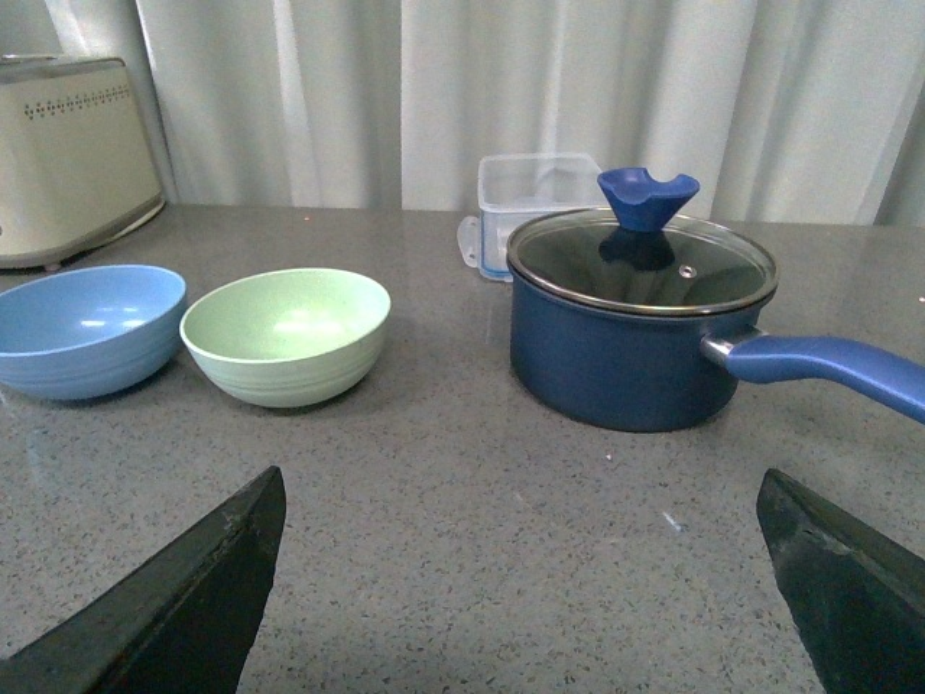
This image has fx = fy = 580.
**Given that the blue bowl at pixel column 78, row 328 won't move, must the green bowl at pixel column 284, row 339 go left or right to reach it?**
Left.

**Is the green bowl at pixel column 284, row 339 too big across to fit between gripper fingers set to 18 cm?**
No.

